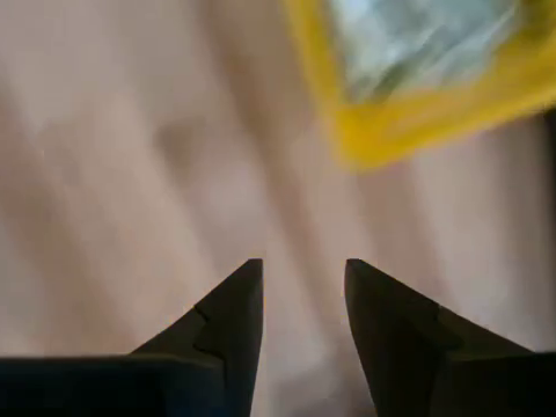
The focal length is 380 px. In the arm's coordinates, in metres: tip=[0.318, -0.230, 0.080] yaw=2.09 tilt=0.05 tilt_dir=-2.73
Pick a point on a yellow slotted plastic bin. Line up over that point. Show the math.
Yellow slotted plastic bin: at (548, 70)
Where the gripper would land: (293, 192)
Offset right in the picture ≈ 0.090 m
Offset up in the picture ≈ 0.058 m
Picture right, in the arm's axes = (cos(yaw), sin(yaw)) = (cos(2.09), sin(2.09)) = (-0.496, 0.868)
Picture up, in the arm's axes = (-sin(yaw), cos(yaw)) = (-0.868, -0.496)
Move = offset right × picture right + offset up × picture up = 0.090 × (-0.496, 0.868) + 0.058 × (-0.868, -0.496) = (-0.095, 0.049) m
New position = tip + move = (0.318, -0.230) + (-0.095, 0.049) = (0.223, -0.181) m
Distance to move = √((-0.095)² + 0.049²) = 0.107 m
Lined up already (within 0.02 m)? 0.107 ≥ 0.02, so no
